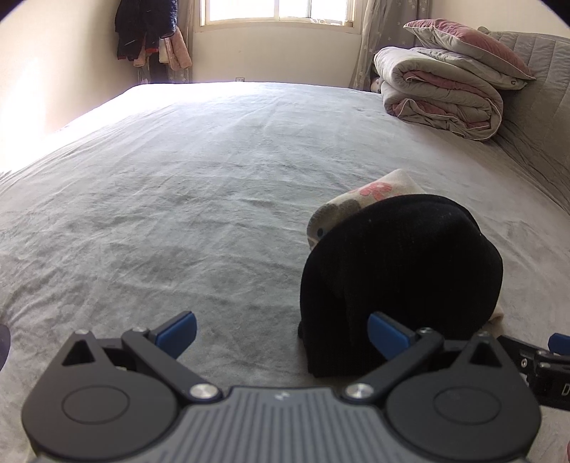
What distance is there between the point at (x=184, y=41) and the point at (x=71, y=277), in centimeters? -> 256.0 cm
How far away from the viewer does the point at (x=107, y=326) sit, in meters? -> It's roughly 0.218 m from the lens.
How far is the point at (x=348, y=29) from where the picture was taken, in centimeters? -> About 167.7 cm from the camera.
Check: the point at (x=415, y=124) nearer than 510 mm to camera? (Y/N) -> N
